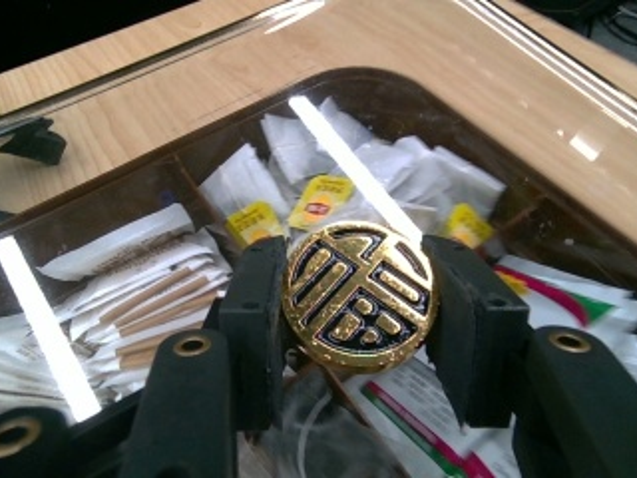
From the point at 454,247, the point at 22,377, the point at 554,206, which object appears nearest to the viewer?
the point at 454,247

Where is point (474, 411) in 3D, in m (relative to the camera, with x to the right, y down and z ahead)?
(0.027, 0.030, 0.075)

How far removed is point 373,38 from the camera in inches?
14.43

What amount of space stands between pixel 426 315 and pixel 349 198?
11.8cm

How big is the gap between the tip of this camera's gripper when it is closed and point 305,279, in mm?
22

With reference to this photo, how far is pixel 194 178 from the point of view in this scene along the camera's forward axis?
0.226 m

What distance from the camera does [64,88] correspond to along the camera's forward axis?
0.341 meters

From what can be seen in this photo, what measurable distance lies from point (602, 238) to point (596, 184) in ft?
0.378

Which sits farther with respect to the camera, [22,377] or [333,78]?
[333,78]

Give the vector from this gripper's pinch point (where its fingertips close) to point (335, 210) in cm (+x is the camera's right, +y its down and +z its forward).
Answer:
(0.0, -2.0, 8.7)

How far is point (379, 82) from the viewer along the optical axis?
0.789 ft

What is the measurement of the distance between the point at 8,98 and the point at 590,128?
436 millimetres

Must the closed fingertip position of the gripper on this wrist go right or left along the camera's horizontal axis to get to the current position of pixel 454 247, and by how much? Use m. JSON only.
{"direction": "right", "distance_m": 0.021}

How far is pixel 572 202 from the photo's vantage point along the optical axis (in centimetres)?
18.5

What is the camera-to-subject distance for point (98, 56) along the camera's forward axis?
1.194 feet

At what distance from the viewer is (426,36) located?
1.199ft

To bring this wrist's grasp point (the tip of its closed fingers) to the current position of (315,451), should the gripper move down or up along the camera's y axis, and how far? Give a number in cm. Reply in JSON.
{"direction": "down", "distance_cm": 6.1}

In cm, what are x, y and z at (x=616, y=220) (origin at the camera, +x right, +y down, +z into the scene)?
(17.8, -1.1, 25.8)

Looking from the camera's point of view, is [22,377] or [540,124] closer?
[22,377]

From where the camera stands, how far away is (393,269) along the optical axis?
3.65 inches

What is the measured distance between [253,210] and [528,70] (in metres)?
0.260

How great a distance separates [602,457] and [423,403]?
0.120 m

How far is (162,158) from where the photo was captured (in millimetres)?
211

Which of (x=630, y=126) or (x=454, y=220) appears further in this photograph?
(x=630, y=126)

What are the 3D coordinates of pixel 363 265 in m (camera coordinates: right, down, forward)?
(0.010, 0.006, 0.094)

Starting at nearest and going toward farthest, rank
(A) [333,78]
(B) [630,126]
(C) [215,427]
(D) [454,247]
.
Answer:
(C) [215,427] → (D) [454,247] → (A) [333,78] → (B) [630,126]

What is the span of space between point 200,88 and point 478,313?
1.037ft
